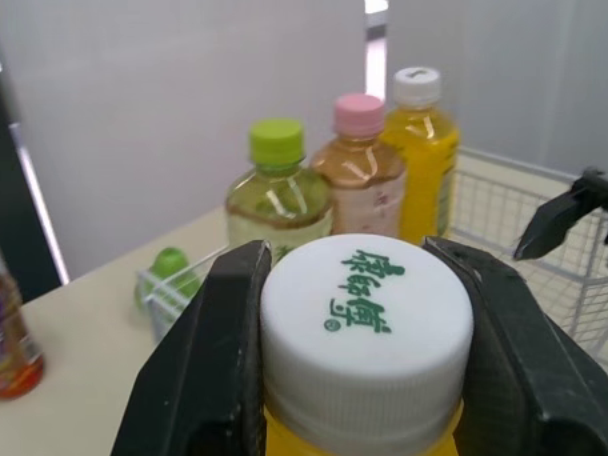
Is it the case that point (324, 247) is closer to the camera than point (346, 134)?
A: Yes B: No

A: Yes

Is it the case that point (335, 379) is closer to the camera than point (144, 171)?
A: Yes B: No

A: Yes

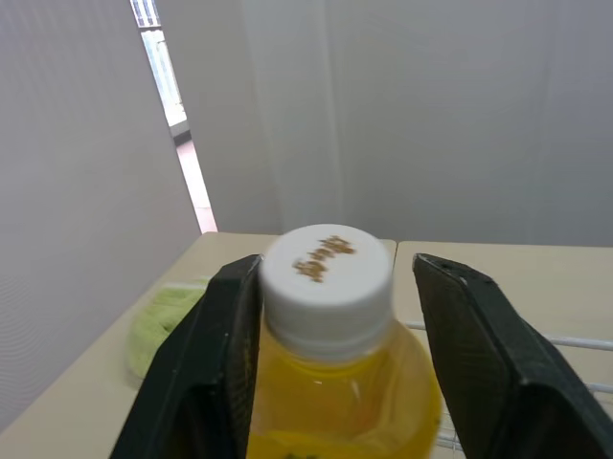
Is it the case that point (437, 324) is closer to the camera than point (254, 58)?
A: Yes B: No

A: Yes

Is it the case that point (288, 354) is closer to the camera than point (198, 142)?
A: No B: Yes

B: Yes

